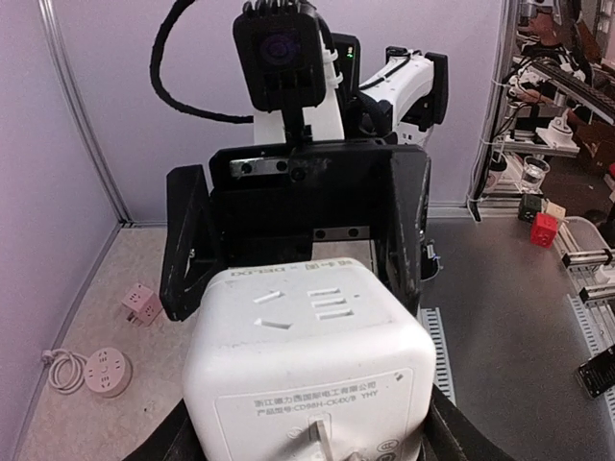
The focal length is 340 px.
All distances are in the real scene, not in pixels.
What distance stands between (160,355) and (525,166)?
1196 millimetres

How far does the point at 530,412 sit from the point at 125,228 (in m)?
1.105

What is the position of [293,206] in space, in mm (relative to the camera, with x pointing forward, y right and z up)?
(174, -8, 12)

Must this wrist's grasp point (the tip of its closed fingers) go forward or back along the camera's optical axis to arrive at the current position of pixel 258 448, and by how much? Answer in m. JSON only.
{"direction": "back", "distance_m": 0.030}

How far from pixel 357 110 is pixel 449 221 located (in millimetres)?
654

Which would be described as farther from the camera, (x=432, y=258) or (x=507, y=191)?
(x=507, y=191)

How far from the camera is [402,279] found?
11.5 cm

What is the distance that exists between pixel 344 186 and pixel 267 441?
127mm

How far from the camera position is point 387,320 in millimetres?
70

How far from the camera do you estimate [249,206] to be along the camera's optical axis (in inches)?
6.82

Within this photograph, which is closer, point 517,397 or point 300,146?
point 300,146

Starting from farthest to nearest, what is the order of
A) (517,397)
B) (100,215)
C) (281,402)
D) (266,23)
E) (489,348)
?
1. (100,215)
2. (489,348)
3. (517,397)
4. (266,23)
5. (281,402)

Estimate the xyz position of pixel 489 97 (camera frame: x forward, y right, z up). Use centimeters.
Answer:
(66.2, 41.4, 30.6)

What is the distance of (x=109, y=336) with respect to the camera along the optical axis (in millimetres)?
630

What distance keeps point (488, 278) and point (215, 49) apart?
0.775 metres

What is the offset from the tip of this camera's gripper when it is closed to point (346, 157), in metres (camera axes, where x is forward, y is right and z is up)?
(0.066, 0.017, 0.086)

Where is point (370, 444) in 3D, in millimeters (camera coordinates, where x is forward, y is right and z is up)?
(68, 14, -50)

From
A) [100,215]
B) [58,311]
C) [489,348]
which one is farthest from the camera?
[100,215]

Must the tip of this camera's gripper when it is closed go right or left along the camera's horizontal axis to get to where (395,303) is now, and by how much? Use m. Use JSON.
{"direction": "right", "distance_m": 0.019}

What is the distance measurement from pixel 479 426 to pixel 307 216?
525 mm

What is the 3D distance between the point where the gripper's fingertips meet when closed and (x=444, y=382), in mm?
540

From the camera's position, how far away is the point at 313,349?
0.207ft

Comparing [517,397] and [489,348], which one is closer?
[517,397]

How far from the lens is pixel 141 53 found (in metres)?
0.630

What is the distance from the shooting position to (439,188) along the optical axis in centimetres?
85.0

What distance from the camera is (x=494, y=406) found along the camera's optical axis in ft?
1.565

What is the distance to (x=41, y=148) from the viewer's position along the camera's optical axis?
0.603 meters
